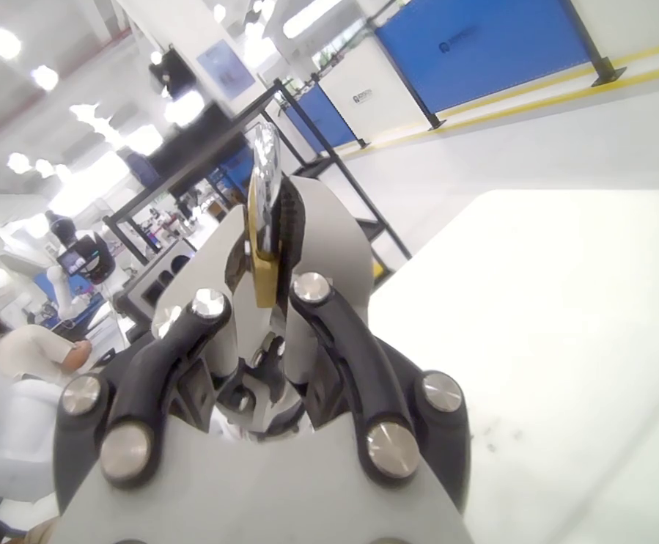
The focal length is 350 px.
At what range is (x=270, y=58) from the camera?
530.2cm

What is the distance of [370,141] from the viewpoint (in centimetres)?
440.7

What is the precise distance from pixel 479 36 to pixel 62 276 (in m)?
3.340

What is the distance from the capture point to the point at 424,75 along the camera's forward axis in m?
2.946

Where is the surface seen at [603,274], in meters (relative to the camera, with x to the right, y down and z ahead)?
(0.312, 0.002, 0.446)

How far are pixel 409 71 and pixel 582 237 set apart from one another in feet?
10.120

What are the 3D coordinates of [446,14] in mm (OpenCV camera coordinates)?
(853, -1809, 2357)

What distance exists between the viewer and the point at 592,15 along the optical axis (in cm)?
181.2

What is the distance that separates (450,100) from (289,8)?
3859 millimetres

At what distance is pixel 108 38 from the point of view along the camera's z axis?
340.5 centimetres

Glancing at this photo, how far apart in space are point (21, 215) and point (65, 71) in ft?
8.217

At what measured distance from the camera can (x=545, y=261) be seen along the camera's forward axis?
513mm

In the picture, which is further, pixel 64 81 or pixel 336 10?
pixel 336 10

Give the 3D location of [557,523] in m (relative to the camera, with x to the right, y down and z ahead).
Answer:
(0.175, 0.193, 0.313)

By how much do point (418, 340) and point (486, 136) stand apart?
243.9cm

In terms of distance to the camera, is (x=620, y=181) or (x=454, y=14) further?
(x=454, y=14)

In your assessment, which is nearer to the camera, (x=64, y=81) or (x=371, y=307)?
(x=371, y=307)

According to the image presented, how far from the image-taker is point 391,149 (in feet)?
12.437

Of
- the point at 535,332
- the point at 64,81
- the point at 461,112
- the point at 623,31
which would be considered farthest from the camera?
the point at 64,81

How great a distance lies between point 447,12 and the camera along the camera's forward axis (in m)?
2.341

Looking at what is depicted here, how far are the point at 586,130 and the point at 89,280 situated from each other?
10.209 ft

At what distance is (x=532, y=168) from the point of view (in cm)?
191.5

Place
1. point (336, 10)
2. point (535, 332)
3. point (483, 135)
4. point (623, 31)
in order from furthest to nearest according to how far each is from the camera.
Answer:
point (336, 10) > point (483, 135) > point (623, 31) > point (535, 332)
